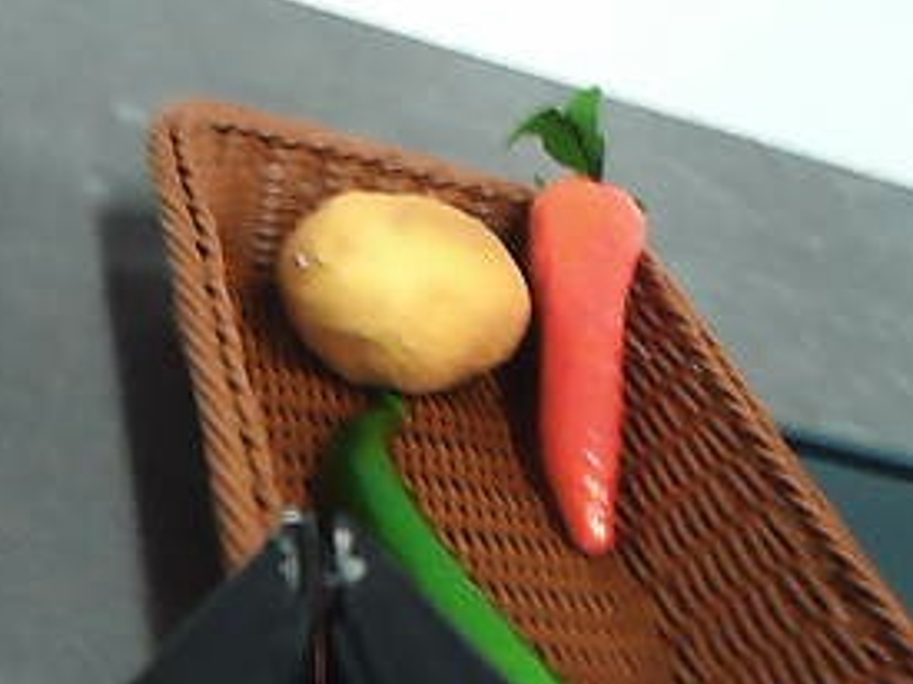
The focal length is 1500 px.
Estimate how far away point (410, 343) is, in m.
0.457
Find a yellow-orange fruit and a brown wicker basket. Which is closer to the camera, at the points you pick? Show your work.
Yellow-orange fruit: at (406, 290), depth: about 45.4 cm
Brown wicker basket: at (795, 639), depth: about 40.8 cm
Compare the depths: 40.8 < 45.4
Answer: brown wicker basket
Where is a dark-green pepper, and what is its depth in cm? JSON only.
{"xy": [446, 566], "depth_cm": 37.9}
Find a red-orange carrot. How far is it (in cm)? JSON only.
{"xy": [582, 353], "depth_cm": 48.0}
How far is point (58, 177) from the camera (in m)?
0.547
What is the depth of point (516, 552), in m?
0.446
